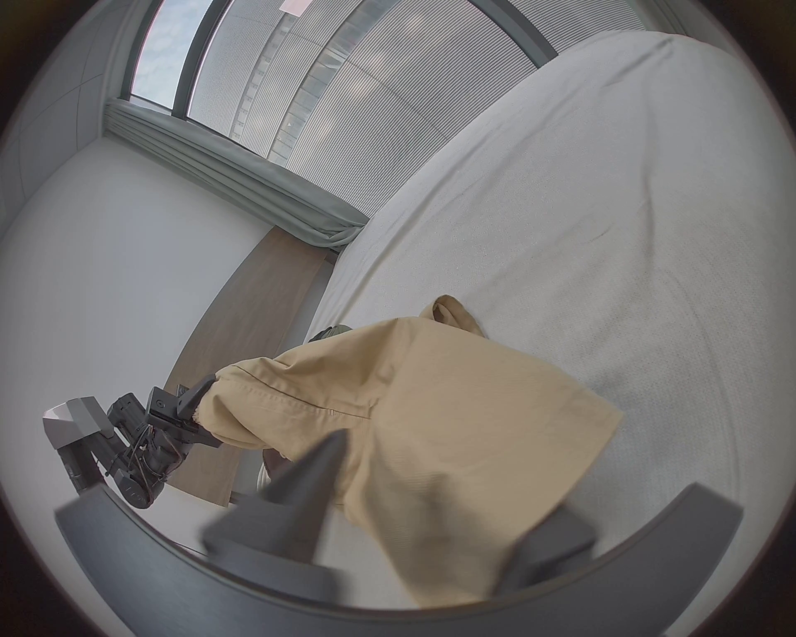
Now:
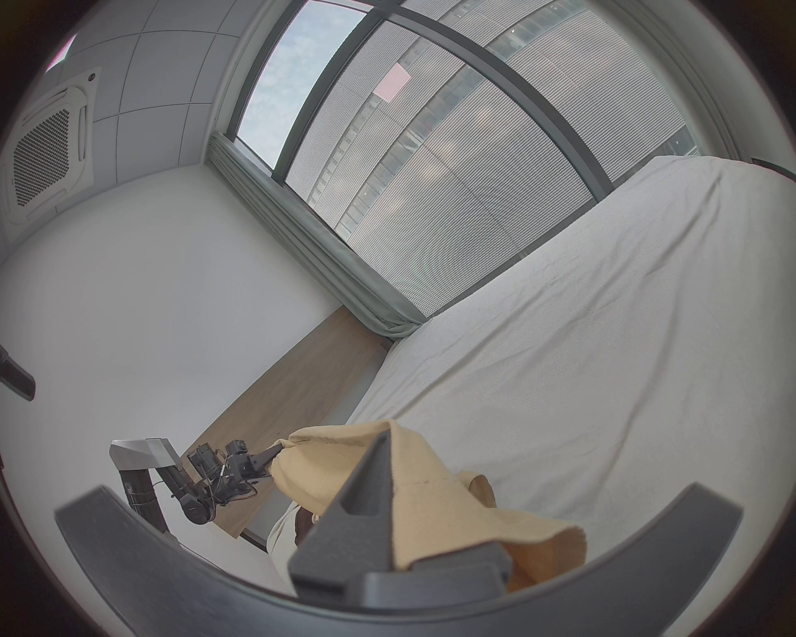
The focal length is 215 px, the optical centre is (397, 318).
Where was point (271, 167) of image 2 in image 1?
[170, 107]
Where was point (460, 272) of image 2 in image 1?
[397, 159]
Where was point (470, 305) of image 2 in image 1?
[412, 184]
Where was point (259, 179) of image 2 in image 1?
[159, 122]
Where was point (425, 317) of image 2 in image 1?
[369, 218]
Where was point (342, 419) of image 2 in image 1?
[299, 341]
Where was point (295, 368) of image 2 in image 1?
[234, 303]
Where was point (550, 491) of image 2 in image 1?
[569, 299]
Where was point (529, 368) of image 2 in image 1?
[486, 192]
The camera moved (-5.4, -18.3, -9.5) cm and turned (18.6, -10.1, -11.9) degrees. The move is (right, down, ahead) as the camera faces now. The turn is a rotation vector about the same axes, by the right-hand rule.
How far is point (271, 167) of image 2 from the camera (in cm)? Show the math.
Same point in image 1: (170, 107)
Lens distortion: too large to triangulate
Depth ≈ 139.8 cm
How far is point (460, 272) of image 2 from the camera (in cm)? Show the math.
Same point in image 1: (397, 159)
Lens distortion: too large to triangulate
Depth ≈ 129.1 cm
